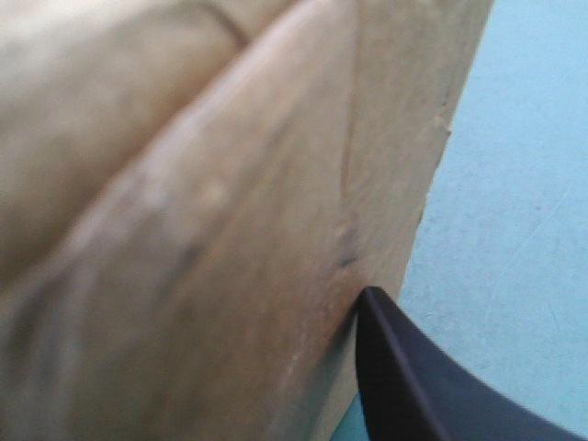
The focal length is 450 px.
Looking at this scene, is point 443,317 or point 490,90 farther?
point 490,90

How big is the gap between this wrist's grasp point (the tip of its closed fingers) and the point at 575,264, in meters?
0.158

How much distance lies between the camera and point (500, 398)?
0.072 metres

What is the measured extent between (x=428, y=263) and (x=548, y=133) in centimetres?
10.6

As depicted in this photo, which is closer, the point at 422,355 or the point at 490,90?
the point at 422,355

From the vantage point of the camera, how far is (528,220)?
0.228 metres

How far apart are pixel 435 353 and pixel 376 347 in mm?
14

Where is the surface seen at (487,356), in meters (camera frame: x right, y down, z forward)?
(0.083, 0.067, 0.196)

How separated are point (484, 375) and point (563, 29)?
23.0cm

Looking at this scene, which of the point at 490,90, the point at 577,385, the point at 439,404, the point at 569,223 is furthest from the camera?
the point at 490,90

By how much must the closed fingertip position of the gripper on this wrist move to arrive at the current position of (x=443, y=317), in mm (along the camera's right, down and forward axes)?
(67, 22, 85)

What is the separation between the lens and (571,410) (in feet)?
0.594

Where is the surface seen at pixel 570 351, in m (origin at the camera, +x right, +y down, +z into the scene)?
(0.117, 0.064, 0.193)

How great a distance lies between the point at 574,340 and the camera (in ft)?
0.640

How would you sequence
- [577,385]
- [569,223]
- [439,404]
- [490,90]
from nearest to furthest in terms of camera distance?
[439,404] < [577,385] < [569,223] < [490,90]

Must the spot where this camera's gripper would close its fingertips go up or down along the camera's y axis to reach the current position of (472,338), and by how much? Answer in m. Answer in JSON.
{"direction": "down", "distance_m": 0.029}

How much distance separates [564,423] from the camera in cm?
17.9

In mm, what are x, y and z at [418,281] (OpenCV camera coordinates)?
(60, 39, 217)

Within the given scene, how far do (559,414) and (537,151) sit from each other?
133 mm

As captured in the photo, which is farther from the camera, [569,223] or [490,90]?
[490,90]

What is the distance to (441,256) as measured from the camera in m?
0.223

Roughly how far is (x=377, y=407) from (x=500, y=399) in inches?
1.25

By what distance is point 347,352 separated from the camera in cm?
12.8

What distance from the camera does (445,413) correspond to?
6.6 centimetres

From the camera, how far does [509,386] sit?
189 millimetres

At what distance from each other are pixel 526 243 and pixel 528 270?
0.015 m

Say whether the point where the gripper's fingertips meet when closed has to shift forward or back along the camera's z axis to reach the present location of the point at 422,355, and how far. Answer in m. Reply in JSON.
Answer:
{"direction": "back", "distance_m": 0.036}
